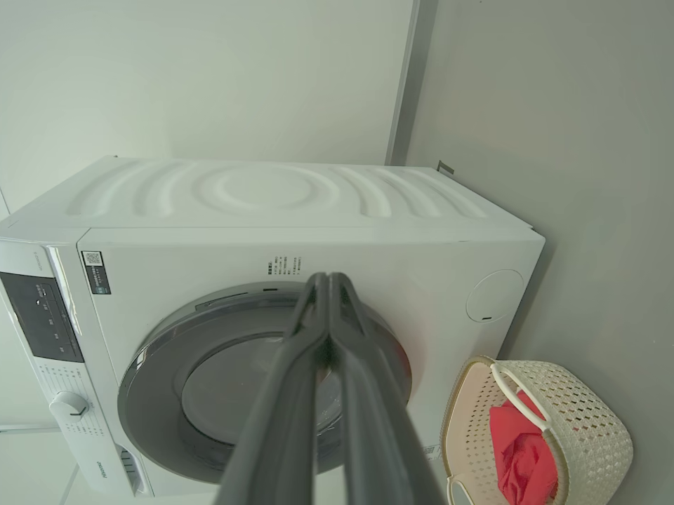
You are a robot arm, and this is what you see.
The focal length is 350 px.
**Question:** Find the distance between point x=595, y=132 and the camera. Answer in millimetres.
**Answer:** Roughly 525 millimetres from the viewpoint.

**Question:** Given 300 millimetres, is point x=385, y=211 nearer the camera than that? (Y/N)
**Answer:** N

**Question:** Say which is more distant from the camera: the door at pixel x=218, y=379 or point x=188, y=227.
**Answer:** The door at pixel x=218, y=379.

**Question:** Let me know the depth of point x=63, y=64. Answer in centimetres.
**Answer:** Approximately 79.1 centimetres.

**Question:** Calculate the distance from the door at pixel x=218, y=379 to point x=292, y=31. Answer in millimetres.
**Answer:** 819 millimetres

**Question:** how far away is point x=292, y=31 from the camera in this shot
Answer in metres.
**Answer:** Estimated at 0.865 metres.

